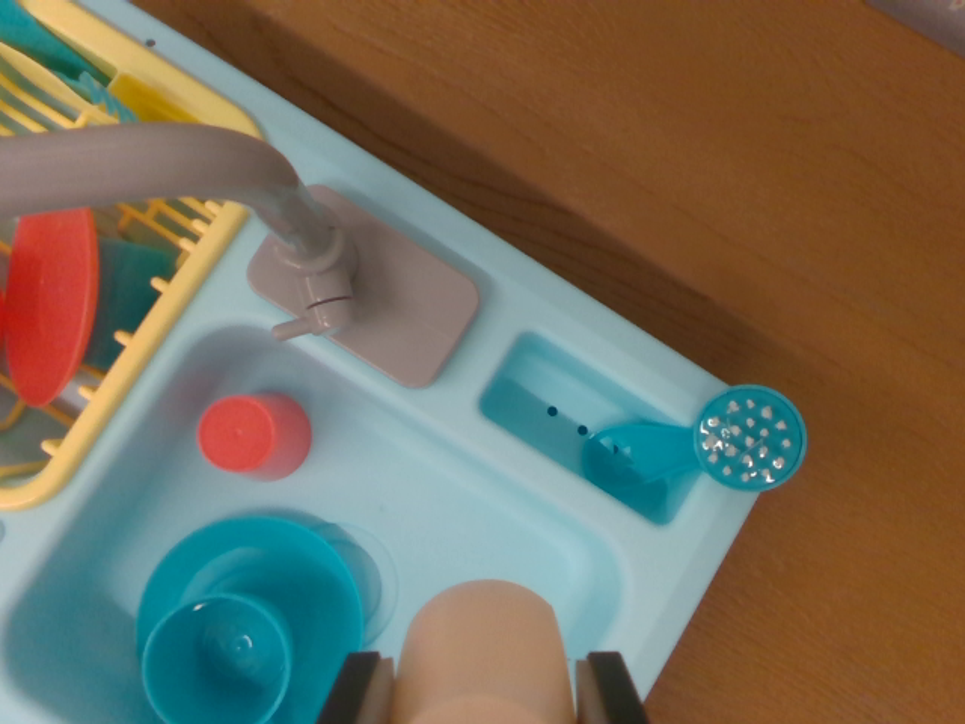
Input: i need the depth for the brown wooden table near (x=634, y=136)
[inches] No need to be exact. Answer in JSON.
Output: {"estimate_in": 19}
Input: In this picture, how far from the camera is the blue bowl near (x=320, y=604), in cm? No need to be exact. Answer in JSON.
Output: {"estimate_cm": 41}
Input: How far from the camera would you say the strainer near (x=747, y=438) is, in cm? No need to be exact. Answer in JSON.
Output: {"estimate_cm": 35}
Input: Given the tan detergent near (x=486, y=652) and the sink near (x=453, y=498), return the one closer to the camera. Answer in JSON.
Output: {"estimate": "tan detergent"}
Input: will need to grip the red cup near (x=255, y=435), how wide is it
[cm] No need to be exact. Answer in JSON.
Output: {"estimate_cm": 3}
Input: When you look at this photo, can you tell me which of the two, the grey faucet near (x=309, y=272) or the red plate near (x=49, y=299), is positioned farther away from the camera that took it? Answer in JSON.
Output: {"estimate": "red plate"}
